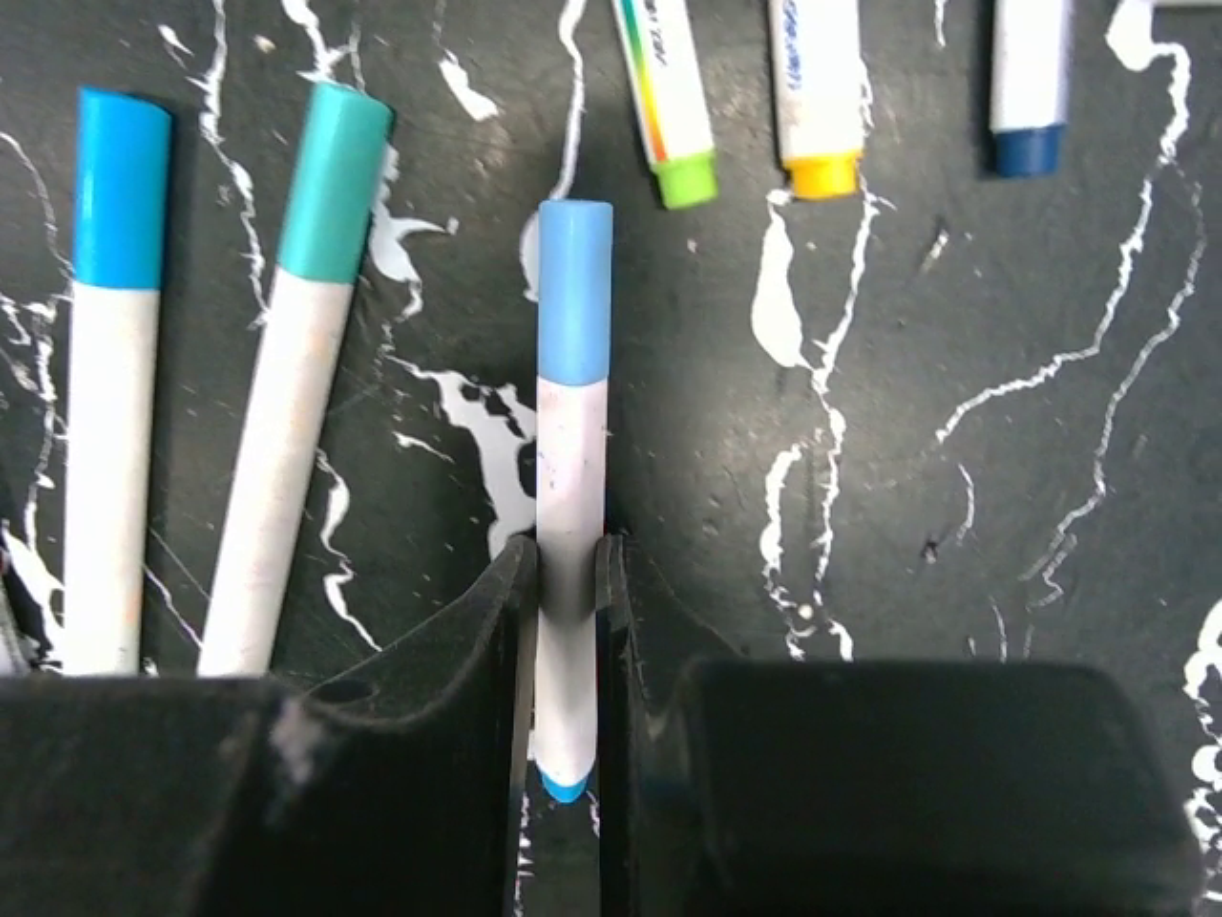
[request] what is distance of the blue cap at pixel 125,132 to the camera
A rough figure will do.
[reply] 117 millimetres
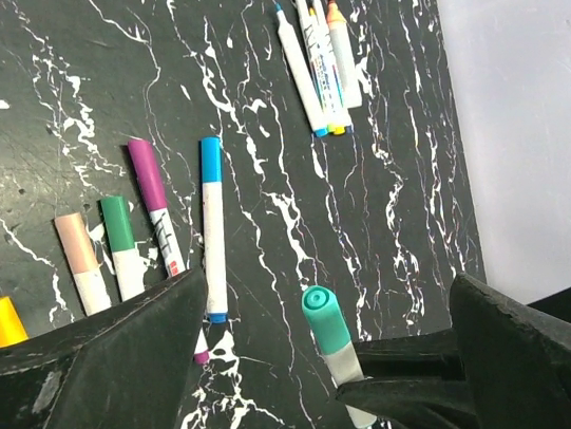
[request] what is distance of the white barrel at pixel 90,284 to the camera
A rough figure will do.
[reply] 212 millimetres
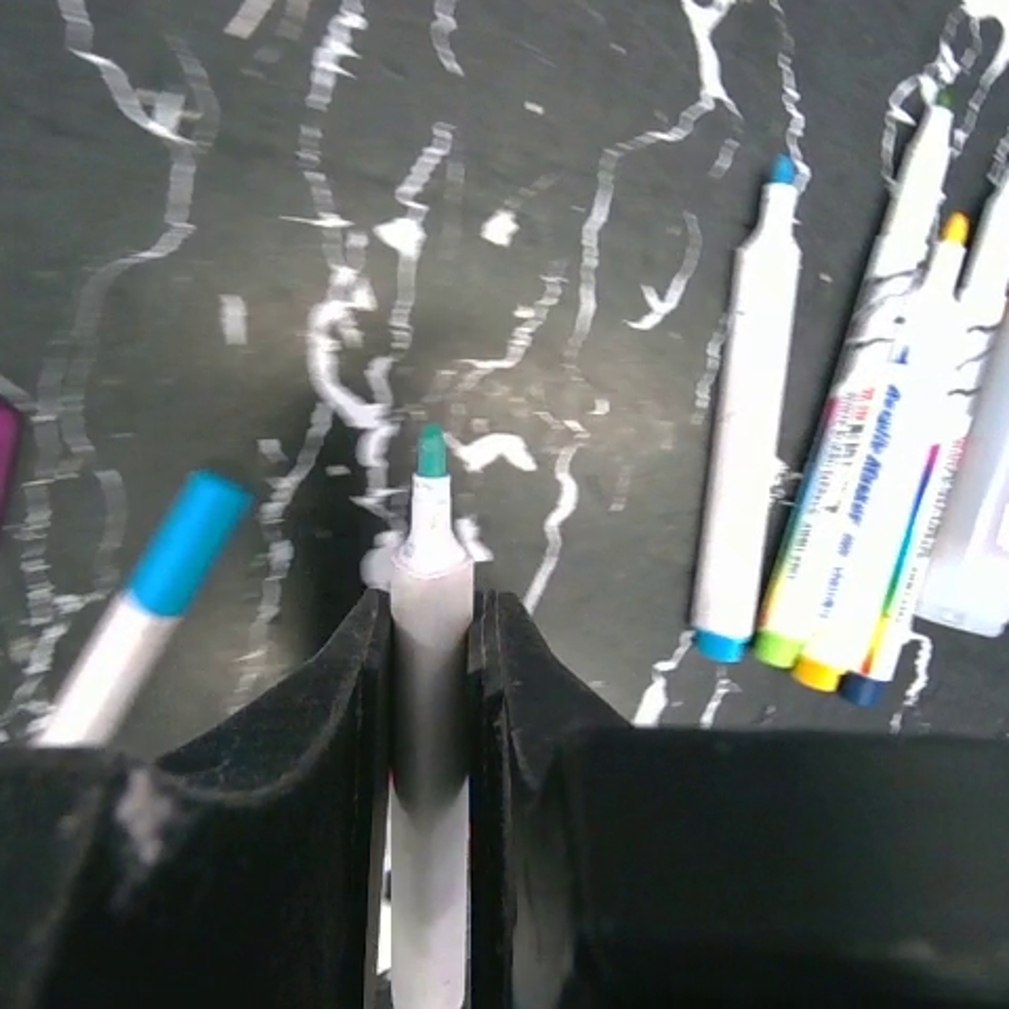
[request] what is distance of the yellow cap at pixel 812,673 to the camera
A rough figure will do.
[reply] 192 millimetres
